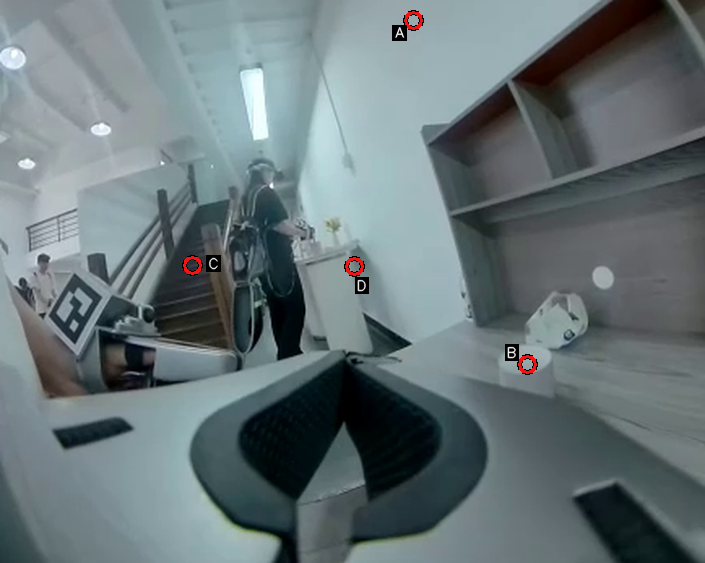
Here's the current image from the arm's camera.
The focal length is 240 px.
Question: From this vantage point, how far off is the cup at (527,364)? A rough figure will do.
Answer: Approximately 34 centimeters.

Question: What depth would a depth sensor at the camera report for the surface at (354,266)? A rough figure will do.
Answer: That's 233 centimeters.

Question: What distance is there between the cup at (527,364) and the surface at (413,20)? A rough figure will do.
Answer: Looks like 112 centimeters.

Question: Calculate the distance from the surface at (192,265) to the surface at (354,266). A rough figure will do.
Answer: Around 302 centimeters, point to point.

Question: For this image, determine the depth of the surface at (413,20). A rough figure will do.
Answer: Estimated at 58 centimeters.

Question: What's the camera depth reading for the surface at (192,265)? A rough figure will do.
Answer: Approximately 367 centimeters.

